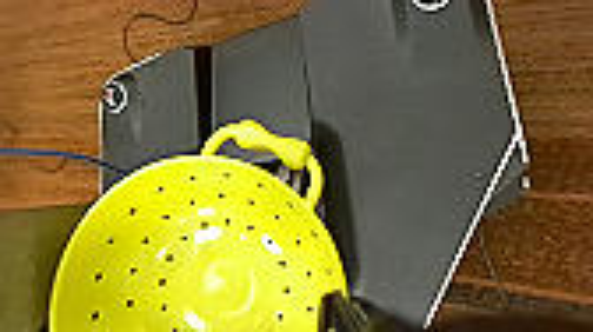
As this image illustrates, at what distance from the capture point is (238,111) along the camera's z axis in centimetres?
52.6

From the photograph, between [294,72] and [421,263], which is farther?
[294,72]

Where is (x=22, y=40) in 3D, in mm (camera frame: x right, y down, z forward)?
(-864, -398, 1007)

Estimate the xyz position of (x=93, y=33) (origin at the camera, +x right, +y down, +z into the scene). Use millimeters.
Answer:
(-574, -377, 905)

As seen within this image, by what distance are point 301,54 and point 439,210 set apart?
0.985 feet

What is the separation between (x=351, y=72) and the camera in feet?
1.366

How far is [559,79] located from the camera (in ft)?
1.588

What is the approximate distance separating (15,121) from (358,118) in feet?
3.870

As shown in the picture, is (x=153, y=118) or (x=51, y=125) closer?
(x=153, y=118)

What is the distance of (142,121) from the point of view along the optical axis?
0.559 m

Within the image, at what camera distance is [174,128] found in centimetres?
52.8

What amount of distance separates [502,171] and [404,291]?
0.551 feet

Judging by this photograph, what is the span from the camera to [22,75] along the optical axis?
1.018 m

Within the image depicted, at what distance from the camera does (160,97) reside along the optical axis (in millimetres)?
550

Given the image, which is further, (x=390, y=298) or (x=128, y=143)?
(x=128, y=143)

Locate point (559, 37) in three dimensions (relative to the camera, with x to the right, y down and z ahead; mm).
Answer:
(390, -191, 470)

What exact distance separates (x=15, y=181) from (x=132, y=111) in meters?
0.854

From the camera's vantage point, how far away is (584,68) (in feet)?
1.493

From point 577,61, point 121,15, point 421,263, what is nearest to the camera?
point 421,263

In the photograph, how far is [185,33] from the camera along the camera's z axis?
32.95 inches

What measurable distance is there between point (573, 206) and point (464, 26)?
404mm

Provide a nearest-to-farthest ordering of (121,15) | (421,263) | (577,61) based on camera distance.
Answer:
(421,263)
(577,61)
(121,15)

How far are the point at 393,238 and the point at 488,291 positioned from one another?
14.65 inches
